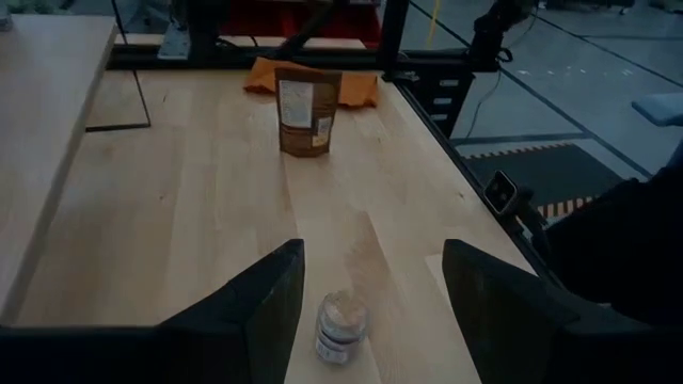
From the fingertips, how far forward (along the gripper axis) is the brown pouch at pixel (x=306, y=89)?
0.340 meters
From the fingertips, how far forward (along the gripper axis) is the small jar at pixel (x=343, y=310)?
0.114 meters
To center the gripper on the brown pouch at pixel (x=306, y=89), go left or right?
Left
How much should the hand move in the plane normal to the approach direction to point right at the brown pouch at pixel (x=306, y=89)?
0.056 meters to the left, 0.034 meters up
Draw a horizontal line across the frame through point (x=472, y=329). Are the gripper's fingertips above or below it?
Above
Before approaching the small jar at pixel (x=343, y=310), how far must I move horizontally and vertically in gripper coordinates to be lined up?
0.011 meters to the left, 0.112 meters down
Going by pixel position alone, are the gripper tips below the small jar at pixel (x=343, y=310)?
No
